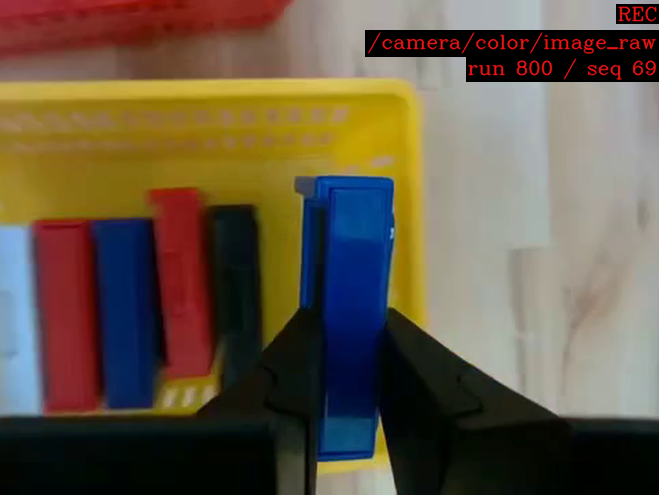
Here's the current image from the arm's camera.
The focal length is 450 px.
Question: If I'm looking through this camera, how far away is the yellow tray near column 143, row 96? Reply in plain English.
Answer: The distance from the camera to the yellow tray near column 143, row 96 is 12 centimeters.

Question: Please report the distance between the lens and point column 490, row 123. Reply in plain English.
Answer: In this image, the depth of point column 490, row 123 is roughly 20 centimeters.

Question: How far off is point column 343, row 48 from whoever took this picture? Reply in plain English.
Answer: From where the picture was taken, point column 343, row 48 is about 18 centimeters away.

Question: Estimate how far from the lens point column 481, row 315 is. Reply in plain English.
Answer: Measured from the camera, point column 481, row 315 is 20 centimeters away.

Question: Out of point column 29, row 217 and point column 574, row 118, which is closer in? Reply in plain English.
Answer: Of the two, point column 29, row 217 and point column 574, row 118, the one nearest the camera is point column 29, row 217.

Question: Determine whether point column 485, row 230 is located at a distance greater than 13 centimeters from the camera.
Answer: yes

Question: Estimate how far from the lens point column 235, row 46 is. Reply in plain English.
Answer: In this image, the depth of point column 235, row 46 is roughly 18 centimeters.

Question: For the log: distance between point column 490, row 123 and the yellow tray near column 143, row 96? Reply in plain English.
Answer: The distance separating point column 490, row 123 and the yellow tray near column 143, row 96 is roughly 14 centimeters.

